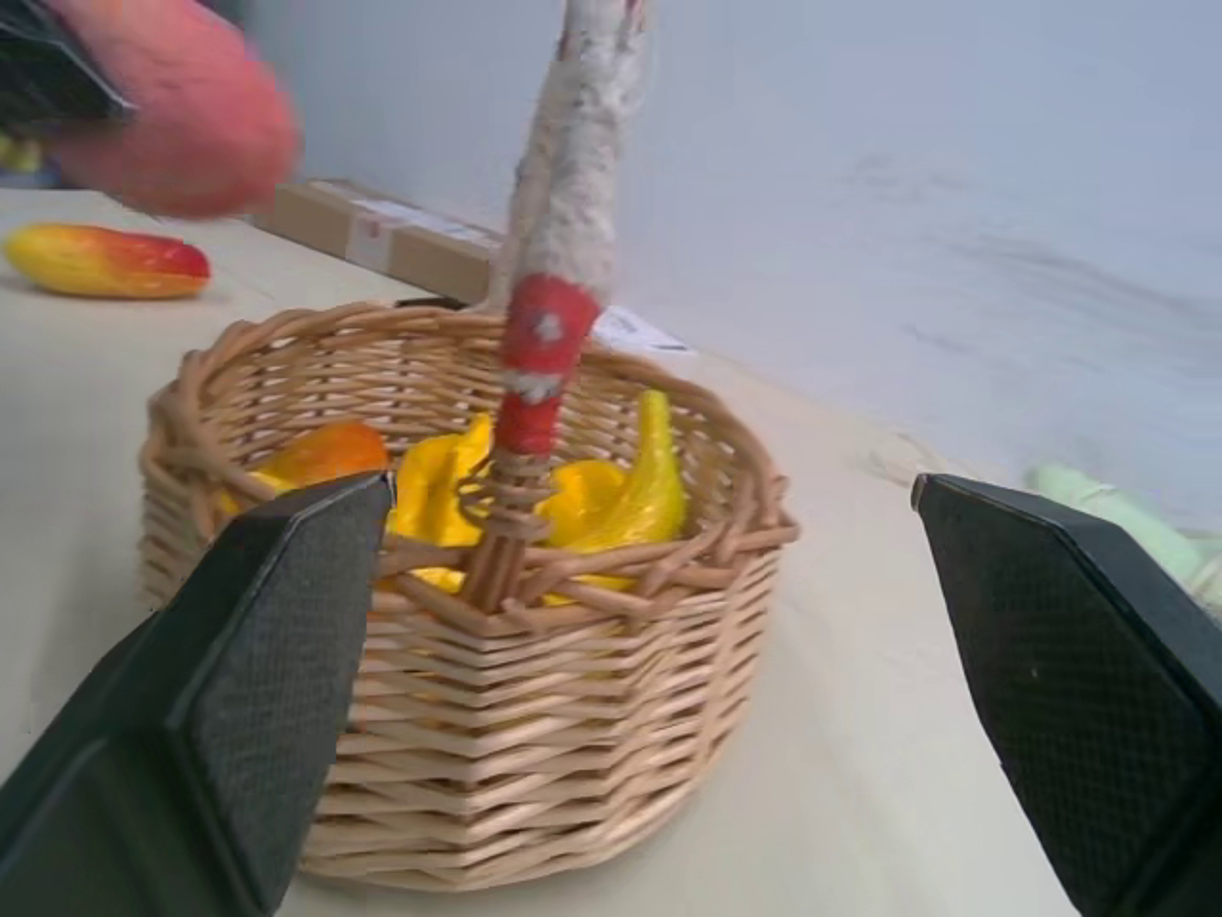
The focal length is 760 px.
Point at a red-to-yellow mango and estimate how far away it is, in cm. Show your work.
Location: (107, 258)
Opposite edges: (103, 297), (109, 229)
Size in the image = sqrt((109 - 103)**2 + (297 - 229)**2) = 68 px
True size ~ 4.4 cm
Distance = focal length * true size / size in the image = 760 * 4.4 / 68 = 49.2 cm
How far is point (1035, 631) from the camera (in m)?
0.074
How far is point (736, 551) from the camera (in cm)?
19.1
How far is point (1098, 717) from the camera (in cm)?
6.5
